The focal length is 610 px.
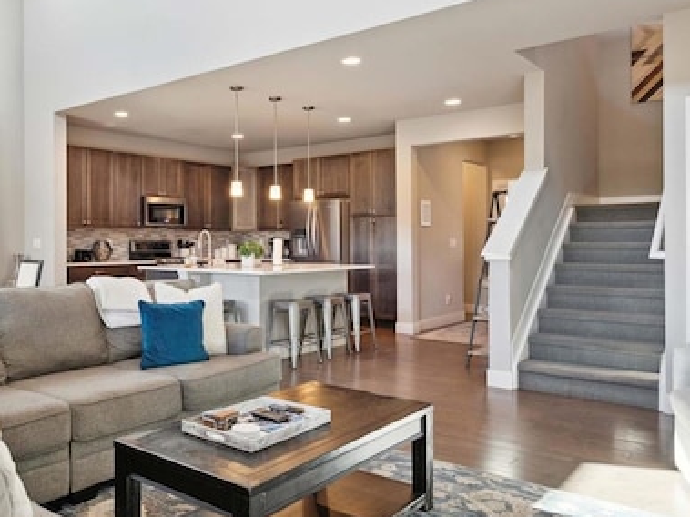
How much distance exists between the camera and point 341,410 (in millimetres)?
2533

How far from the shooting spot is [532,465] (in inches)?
132

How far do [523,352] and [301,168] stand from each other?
4974 millimetres

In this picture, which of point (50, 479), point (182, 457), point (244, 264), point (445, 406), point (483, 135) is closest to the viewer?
point (182, 457)

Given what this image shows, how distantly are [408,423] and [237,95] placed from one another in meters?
4.45

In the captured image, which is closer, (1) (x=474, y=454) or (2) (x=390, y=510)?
(2) (x=390, y=510)

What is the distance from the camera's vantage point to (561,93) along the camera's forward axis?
630cm

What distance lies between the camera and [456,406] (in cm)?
448

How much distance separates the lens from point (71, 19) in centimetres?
624

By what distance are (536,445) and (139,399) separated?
2.29m

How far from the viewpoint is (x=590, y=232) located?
6675mm

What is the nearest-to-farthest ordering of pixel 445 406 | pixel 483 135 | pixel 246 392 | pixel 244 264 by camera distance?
1. pixel 246 392
2. pixel 445 406
3. pixel 244 264
4. pixel 483 135

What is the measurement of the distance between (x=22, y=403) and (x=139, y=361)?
987mm

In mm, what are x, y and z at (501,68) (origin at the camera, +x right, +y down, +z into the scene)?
(1324, -1651, 5498)

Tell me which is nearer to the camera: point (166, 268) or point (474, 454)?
point (474, 454)

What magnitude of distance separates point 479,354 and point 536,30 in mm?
3119

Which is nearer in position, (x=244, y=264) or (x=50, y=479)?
(x=50, y=479)

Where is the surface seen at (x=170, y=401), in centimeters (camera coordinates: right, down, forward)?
(-88, 72, 296)

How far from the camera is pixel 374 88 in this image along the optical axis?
6.03 metres

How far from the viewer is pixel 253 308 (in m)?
5.61

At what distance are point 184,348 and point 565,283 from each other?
4.12 metres

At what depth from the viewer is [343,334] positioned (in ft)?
22.7

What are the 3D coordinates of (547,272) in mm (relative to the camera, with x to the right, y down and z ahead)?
(1882, 129, 6112)
